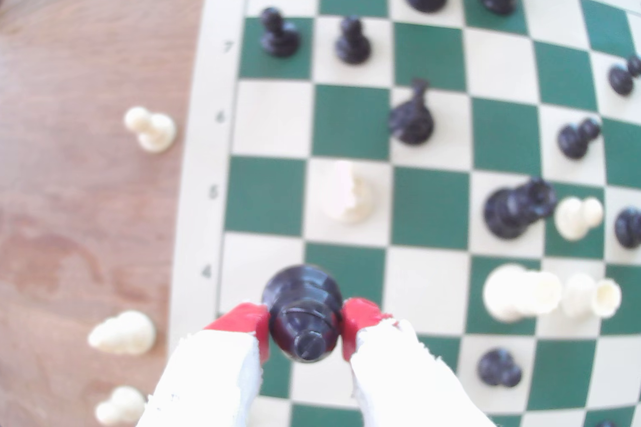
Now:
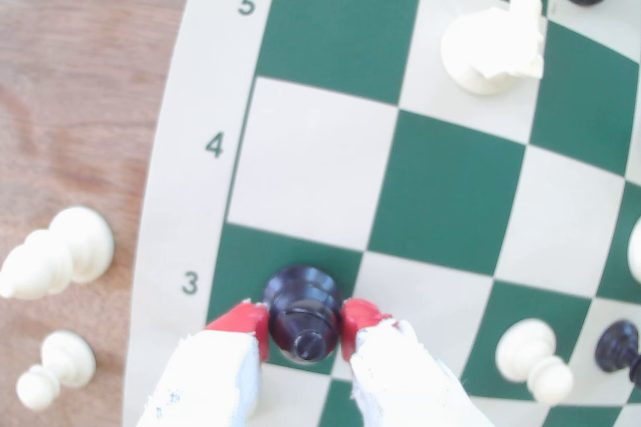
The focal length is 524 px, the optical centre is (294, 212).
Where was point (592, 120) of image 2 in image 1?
[435, 221]
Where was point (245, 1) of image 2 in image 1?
[212, 190]
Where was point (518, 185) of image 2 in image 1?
[385, 272]
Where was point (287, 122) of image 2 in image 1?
[243, 255]
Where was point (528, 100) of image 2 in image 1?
[385, 219]
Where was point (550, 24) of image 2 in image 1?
[394, 167]
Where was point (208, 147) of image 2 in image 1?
[203, 273]
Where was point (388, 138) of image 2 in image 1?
[300, 257]
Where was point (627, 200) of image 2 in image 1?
[475, 266]
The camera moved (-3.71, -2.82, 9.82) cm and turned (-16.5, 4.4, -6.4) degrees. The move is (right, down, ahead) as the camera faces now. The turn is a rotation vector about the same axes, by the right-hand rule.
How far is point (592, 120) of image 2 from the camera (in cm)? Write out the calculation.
Match in image 1: (435, 221)
Lens distortion: too large to triangulate
Estimated depth: about 12.3 cm
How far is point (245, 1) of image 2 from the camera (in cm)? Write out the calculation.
Match in image 1: (212, 190)
Lens distortion: too large to triangulate
Estimated depth: about 12.4 cm
